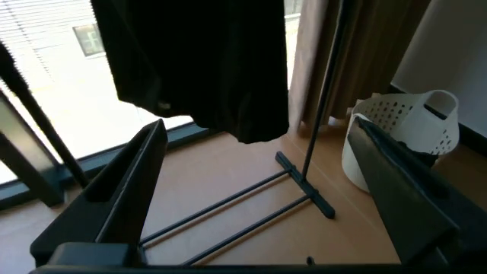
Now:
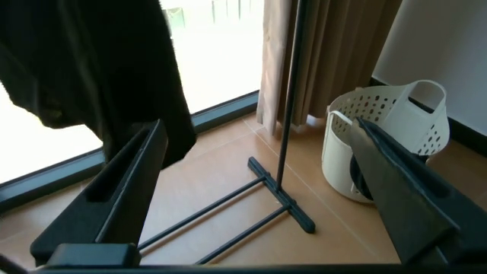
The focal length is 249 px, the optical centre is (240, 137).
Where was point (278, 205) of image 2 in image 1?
[302, 194]
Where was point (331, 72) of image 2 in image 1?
[353, 79]
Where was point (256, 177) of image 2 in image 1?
[282, 169]
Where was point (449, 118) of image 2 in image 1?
[460, 124]
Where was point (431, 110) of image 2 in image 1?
[444, 117]
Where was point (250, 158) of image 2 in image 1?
[278, 152]
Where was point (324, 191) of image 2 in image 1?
[343, 184]
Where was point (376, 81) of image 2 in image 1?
[394, 88]
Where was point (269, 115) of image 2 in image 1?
[296, 115]
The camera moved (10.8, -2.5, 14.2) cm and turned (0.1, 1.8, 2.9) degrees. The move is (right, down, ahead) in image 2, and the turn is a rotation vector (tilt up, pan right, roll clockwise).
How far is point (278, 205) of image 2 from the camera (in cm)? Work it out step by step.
Same point in image 1: (302, 194)
Lens distortion: small
Without the rotation = (302, 194) rotated by (-0.1, -1.8, -2.9) degrees = (297, 191)
Disparity in x = 297 - 278 = 19 px
Pixels from centre = 297 - 240 = 57 px
Depth = (focal length × move right - pixels from centre × move ahead) / disparity = (249 × 10.8 - 57 × 14.2) / 19 = (2689.2 - 809.4) / 19 = 1879.8 / 19 = 98.9 cm
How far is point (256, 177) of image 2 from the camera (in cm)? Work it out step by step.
Same point in image 1: (282, 169)
Lens distortion: small
Without the rotation = (282, 169) rotated by (-0.1, -1.8, -2.9) degrees = (276, 167)
Disparity in x = 276 - 256 = 20 px
Pixels from centre = 276 - 240 = 36 px
Depth = (focal length × move right - pixels from centre × move ahead) / disparity = (249 × 10.8 - 36 × 14.2) / 20 = (2689.2 - 511.2) / 20 = 2178 / 20 = 108.9 cm
